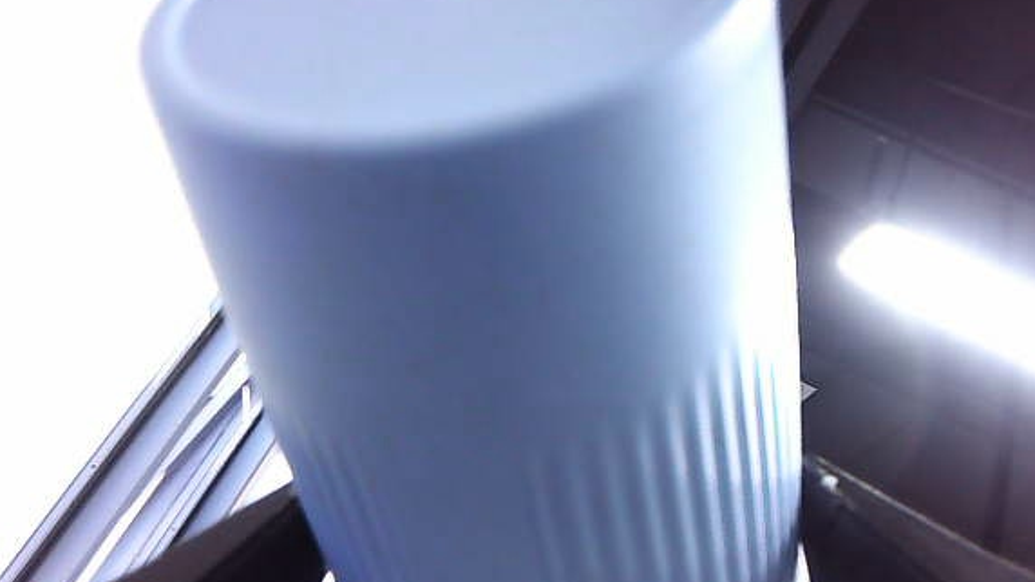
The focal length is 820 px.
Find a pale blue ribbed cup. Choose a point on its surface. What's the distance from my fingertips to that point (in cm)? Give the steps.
Where the fingertips would meet: pixel (563, 486), depth: about 13.3 cm
Pale blue ribbed cup: pixel (514, 300), depth: about 7.3 cm
Forward = object depth - fingertip depth = 7.3 - 13.3 = -6.0 cm
Right of the fingertips: about -0.4 cm
Down from the fingertips: about -2.9 cm
Distance = sqrt(forward^2 + right^2 + down^2) = sqrt((-6.0)^2 + (-0.4)^2 + (-2.9)^2) = 6.7 cm
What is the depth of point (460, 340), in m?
0.075
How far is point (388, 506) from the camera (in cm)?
8.9
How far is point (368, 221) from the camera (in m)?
0.069
